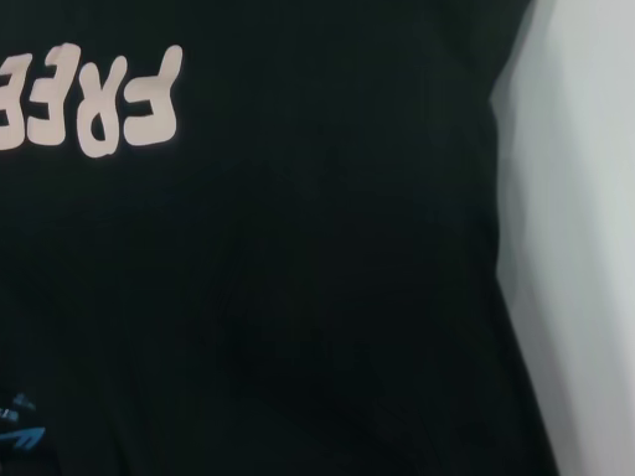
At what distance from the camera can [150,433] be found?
32.0 centimetres

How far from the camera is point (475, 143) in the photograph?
253 mm

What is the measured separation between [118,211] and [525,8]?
0.204m

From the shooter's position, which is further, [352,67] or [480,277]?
[352,67]

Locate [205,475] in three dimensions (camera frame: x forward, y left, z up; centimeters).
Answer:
(30.0, 4.4, -9.3)

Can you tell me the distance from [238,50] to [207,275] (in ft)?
0.326

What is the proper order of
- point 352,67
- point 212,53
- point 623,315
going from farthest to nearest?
point 212,53 > point 352,67 > point 623,315

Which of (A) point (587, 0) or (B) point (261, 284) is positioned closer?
(A) point (587, 0)

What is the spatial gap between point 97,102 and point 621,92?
0.824 feet

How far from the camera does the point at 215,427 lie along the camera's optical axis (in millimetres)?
301

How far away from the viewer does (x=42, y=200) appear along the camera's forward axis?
39.1cm

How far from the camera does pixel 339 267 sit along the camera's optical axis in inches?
10.96

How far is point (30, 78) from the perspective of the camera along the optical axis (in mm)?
414

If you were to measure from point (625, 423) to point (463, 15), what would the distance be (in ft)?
0.475

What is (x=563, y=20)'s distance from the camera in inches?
9.60

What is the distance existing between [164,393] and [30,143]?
169mm

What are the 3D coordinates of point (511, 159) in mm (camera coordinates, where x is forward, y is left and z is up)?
(248, -65, 26)

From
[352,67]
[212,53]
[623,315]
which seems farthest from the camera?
[212,53]

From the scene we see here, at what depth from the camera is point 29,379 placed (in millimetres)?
370

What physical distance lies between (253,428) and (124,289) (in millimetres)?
97

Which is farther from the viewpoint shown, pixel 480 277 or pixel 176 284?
pixel 176 284

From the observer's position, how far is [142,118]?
355 mm

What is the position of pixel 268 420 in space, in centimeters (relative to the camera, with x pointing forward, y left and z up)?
(28.7, 1.8, -6.9)
